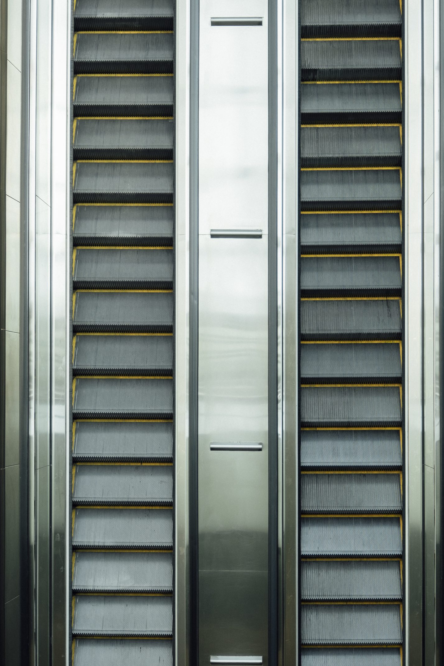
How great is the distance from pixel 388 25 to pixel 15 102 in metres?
1.69

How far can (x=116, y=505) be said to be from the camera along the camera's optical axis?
2.45m

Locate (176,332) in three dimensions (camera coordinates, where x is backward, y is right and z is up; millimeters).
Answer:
(-2412, -203, -1)

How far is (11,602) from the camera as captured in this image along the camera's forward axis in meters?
2.33

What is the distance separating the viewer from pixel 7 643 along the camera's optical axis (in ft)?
7.53

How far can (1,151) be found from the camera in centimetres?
238

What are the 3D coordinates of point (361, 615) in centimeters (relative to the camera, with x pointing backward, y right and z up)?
(-234, 62, -126)

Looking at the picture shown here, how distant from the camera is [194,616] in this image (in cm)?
237

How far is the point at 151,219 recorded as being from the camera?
253 centimetres

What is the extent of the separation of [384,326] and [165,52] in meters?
1.61

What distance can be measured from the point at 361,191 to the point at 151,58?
1.14 metres

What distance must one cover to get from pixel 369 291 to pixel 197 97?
3.83 feet

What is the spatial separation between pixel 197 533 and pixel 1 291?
4.48ft

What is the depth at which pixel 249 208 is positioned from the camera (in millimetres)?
2454

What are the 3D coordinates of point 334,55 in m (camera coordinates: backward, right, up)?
(-2.48, 0.51, 1.25)

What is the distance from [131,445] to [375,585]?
1261mm

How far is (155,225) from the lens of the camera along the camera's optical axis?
2.52 meters

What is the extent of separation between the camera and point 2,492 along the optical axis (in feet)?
7.61
